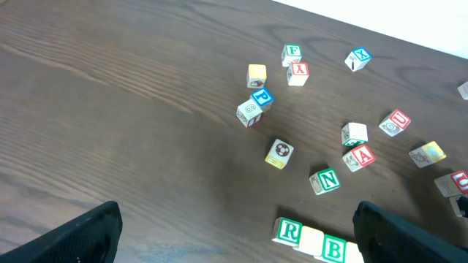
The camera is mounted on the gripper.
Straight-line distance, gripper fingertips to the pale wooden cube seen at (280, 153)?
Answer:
I'd put it at 10.5 inches.
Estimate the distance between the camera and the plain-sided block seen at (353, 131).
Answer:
Somewhere near 15.1 inches.
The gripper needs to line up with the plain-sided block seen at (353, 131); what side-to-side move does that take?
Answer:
Roughly 7.5 inches right.
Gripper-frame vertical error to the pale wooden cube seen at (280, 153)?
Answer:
Shift 4.4 inches down.
